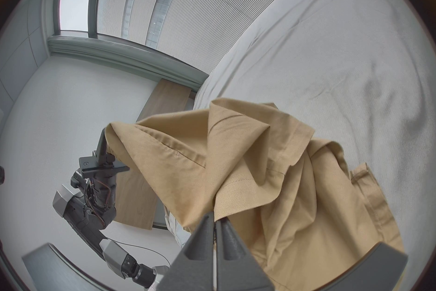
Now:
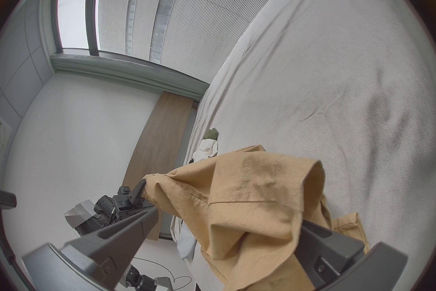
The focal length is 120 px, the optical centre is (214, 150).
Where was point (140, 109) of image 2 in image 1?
[137, 95]
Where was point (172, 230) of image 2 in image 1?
[166, 219]
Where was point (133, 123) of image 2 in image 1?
[129, 109]
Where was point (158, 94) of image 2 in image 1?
[155, 81]
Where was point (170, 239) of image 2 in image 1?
[165, 228]
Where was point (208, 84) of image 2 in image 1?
[207, 74]
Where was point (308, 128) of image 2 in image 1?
[317, 104]
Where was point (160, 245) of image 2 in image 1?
[154, 235]
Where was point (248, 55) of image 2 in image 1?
[255, 46]
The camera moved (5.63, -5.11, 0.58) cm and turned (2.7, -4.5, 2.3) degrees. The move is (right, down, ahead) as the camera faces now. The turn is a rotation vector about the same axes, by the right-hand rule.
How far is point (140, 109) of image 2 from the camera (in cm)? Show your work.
Same point in image 1: (137, 95)
Lens distortion: too large to triangulate
Estimated depth ≈ 118.5 cm
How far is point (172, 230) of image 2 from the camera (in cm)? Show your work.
Same point in image 1: (166, 219)
Lens distortion: too large to triangulate
Estimated depth ≈ 75.1 cm
